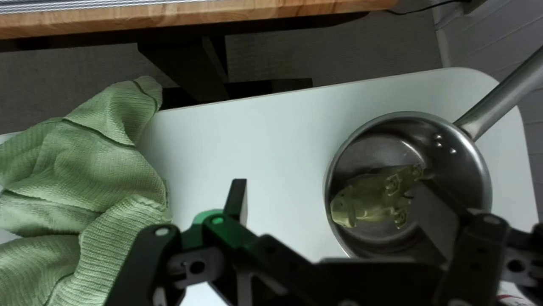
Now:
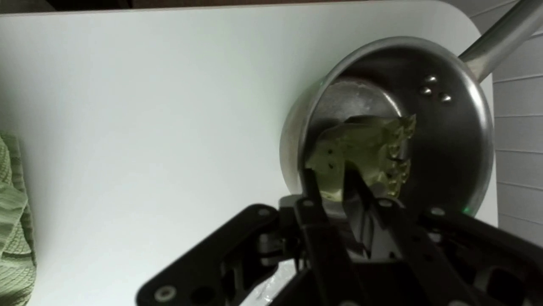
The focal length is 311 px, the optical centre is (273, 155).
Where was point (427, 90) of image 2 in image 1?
[439, 144]
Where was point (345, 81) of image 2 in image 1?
[377, 138]
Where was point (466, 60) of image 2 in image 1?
[461, 124]
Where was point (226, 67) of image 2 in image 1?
[289, 132]
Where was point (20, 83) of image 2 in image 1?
[170, 148]
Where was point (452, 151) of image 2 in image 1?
[464, 191]
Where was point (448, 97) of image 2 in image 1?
[453, 150]
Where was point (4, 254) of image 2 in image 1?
hidden
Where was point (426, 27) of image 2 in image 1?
[447, 92]
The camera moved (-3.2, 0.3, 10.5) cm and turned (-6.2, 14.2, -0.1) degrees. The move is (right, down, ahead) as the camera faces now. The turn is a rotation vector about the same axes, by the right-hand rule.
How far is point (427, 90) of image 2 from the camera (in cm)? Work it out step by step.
Match in image 1: (439, 144)
Lens distortion: small
Without the rotation = (439, 144) rotated by (6.2, -14.2, 0.1) degrees = (351, 113)
Disparity in x = 351 − 427 = -76 px
Pixels from centre = 351 − 273 = 78 px
Depth = (focal length × move right − pixels from centre × move ahead) / disparity = (311 × (-3.2) − 78 × 10.5) / (-76) = (-995.2 − 819) / (-76) = -1814.2 / (-76) = 23.9 cm
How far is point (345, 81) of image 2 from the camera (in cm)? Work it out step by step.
Match in image 1: (377, 138)
Lens distortion: small
Without the rotation = (377, 138) rotated by (6.2, -14.2, 0.1) degrees = (297, 106)
Disparity in x = 297 − 345 = -48 px
Pixels from centre = 297 − 273 = 24 px
Depth = (focal length × move right − pixels from centre × move ahead) / disparity = (311 × (-3.2) − 24 × 10.5) / (-48) = (-995.2 − 252) / (-48) = -1247.2 / (-48) = 26.0 cm
